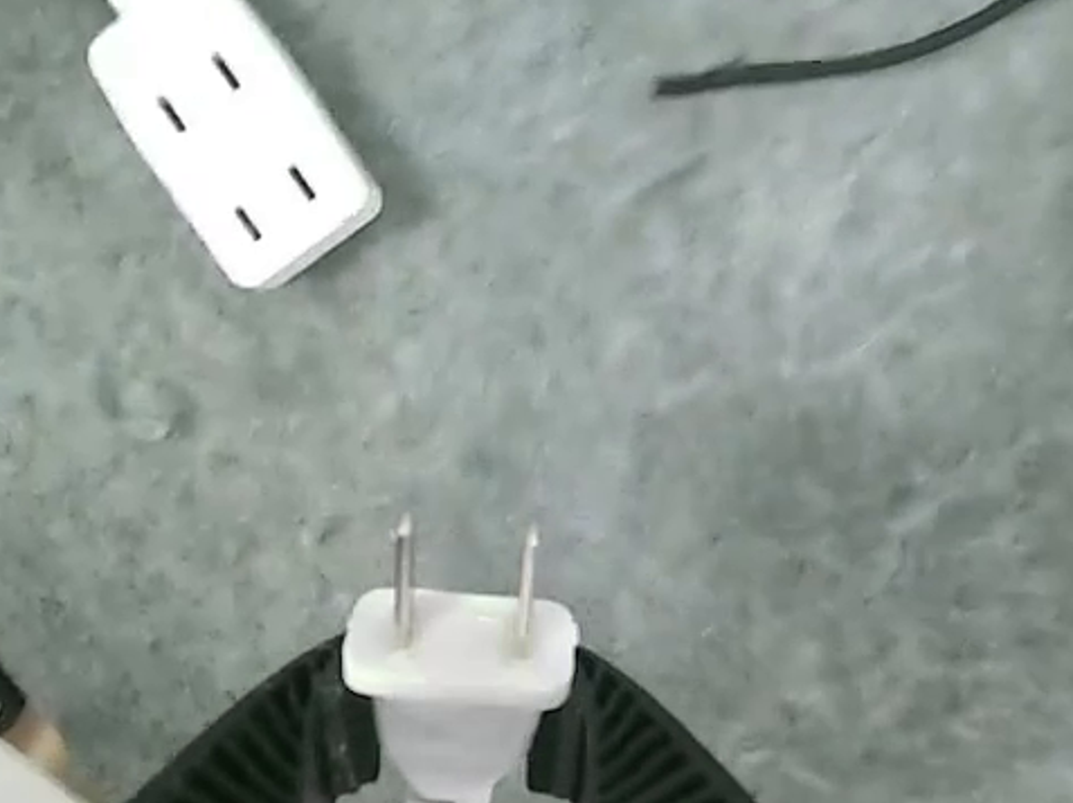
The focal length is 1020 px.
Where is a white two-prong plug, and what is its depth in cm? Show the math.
Position in the image: (460, 644)
Opposite edges: (348, 634), (532, 733)
Size in the image = √((532 − 348)² + (733 − 634)²) = 209 px
Real size ≈ 2.6 cm
Depth = focal length × real size / size in the image = 1020 × 2.6 / 209 = 12.7 cm
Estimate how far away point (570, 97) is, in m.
0.190
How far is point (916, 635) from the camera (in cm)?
24.6
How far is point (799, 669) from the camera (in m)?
0.246
